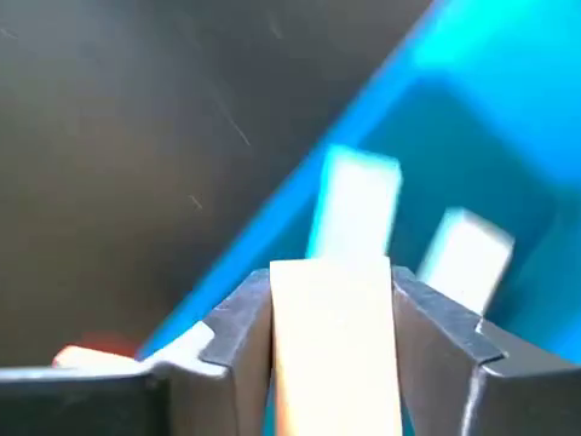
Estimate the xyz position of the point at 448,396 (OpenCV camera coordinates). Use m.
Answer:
(0.028, 0.032, 0.068)

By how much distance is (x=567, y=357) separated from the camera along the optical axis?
0.162 meters

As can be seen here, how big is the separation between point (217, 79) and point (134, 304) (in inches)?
4.13

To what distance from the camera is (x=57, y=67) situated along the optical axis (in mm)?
163

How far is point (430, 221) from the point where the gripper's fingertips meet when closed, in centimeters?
9.7

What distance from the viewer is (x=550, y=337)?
172 mm

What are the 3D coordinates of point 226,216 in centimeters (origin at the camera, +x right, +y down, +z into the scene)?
(-2.8, -0.1, 17.6)

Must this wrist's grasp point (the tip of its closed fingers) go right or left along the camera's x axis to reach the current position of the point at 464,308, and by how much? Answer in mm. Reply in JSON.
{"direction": "right", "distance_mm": 23}

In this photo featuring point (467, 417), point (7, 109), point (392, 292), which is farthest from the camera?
point (7, 109)

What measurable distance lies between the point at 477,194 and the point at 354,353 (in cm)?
13.8

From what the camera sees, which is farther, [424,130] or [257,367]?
[424,130]

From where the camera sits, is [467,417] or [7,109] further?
[7,109]

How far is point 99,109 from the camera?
0.166 metres

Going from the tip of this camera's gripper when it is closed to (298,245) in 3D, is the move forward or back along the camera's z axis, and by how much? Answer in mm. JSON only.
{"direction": "forward", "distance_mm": 69}

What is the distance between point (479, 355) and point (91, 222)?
158mm

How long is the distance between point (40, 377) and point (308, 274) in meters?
0.058

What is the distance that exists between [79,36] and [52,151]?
4.9cm

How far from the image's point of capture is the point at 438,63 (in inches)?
7.20

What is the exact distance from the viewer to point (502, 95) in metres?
0.181

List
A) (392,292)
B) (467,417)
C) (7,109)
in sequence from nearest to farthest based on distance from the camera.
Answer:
(467,417) < (392,292) < (7,109)

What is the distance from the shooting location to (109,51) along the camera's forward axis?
166mm

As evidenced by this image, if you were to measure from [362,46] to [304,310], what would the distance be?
0.142 metres

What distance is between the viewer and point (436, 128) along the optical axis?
0.186 metres

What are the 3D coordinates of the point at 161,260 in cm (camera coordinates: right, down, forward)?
(-5.6, 1.9, 17.2)

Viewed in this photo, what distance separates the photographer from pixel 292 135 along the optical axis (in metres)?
0.178

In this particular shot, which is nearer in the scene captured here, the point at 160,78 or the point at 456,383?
the point at 456,383

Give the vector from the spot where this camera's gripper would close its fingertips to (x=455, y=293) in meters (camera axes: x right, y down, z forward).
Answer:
(0.059, 0.014, 0.058)
